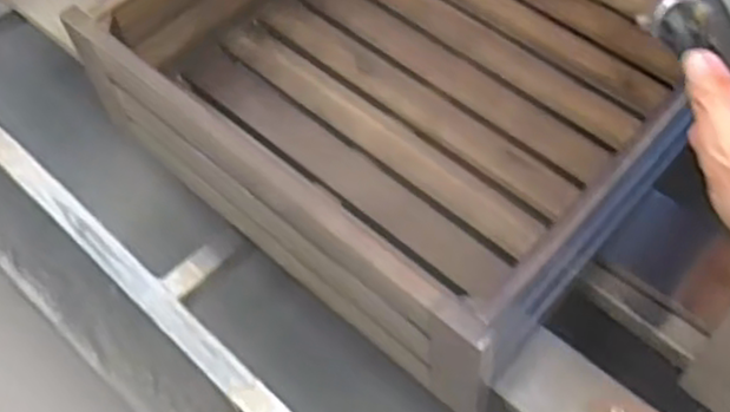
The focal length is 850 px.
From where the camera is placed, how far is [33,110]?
4.058 feet

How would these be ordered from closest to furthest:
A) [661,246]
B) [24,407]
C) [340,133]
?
[661,246] < [340,133] < [24,407]

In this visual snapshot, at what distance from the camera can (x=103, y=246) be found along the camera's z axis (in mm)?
918

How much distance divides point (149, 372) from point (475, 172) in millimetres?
483

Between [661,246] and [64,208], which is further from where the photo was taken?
[64,208]

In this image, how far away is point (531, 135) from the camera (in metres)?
0.884

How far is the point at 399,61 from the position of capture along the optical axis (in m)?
0.957

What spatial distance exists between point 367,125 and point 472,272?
0.209 metres

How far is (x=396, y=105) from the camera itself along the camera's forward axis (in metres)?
0.926

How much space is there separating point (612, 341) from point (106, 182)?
0.722 m

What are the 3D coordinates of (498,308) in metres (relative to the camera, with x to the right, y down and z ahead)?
(0.101, 0.077, 0.638)

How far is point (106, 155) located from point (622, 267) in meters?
0.735

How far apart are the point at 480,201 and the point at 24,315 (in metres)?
1.014

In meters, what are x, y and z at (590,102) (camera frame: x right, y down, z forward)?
(0.249, -0.114, 0.910)

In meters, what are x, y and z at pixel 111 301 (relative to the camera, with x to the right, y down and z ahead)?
(-0.317, 0.119, 1.110)

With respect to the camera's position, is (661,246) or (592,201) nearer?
(592,201)

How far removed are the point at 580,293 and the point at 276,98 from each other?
0.393m

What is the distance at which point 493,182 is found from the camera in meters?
0.858

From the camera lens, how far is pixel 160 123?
830 mm

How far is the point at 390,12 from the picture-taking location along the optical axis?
1.017 m

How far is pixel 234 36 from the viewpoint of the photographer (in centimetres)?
98.7

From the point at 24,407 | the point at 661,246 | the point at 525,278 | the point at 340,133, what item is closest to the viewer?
the point at 525,278

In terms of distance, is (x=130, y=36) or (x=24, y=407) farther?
(x=24, y=407)
